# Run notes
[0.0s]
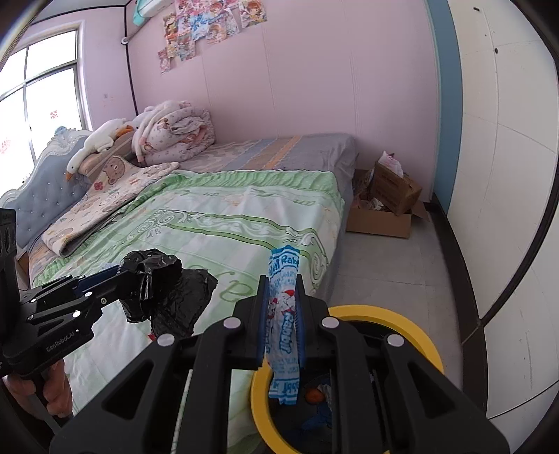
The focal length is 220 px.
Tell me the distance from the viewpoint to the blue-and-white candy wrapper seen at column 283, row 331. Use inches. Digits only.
3.6

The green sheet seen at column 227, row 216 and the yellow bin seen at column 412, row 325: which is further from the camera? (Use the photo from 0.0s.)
green sheet

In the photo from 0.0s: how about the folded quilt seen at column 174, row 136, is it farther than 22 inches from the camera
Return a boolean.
true

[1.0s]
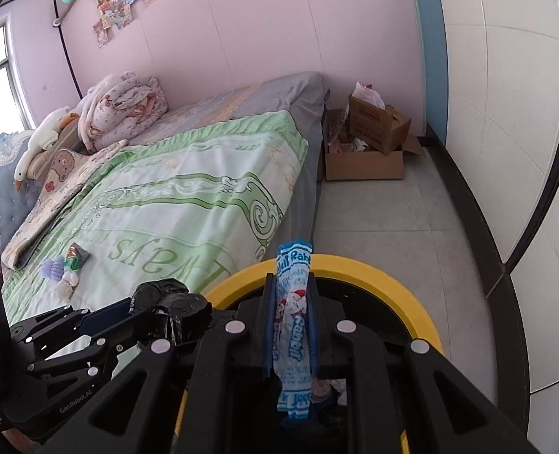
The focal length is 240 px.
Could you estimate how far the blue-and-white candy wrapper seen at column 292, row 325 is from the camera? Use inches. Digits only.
3.7

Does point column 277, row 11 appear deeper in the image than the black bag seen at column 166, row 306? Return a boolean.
true

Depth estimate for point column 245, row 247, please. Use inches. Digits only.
14.5

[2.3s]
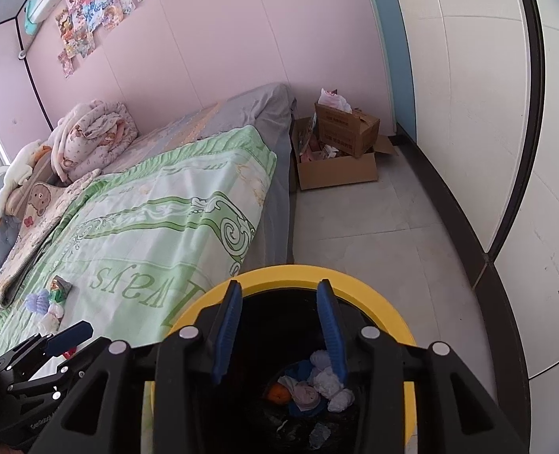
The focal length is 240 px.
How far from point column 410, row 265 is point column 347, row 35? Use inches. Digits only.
49.1

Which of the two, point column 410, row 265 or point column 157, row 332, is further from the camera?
point column 410, row 265

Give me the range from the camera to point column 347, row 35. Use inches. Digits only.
39.9

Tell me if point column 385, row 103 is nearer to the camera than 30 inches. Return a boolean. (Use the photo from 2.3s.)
false

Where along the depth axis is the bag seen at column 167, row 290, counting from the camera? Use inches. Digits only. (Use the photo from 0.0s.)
5.4

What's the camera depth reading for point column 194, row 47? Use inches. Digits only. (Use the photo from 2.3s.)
45.0

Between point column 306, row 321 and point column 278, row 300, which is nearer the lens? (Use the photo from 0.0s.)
point column 306, row 321

